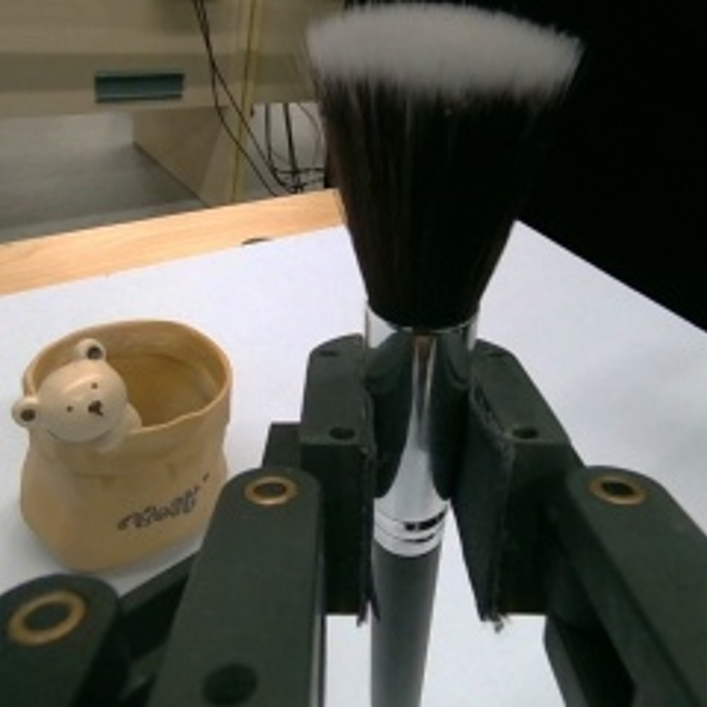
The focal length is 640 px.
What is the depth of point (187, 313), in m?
0.412
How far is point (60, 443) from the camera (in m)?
0.219
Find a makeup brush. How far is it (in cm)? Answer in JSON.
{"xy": [410, 443], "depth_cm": 8.8}
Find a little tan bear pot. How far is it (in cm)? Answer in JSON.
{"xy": [128, 443], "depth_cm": 22.5}
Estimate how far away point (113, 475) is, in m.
0.230
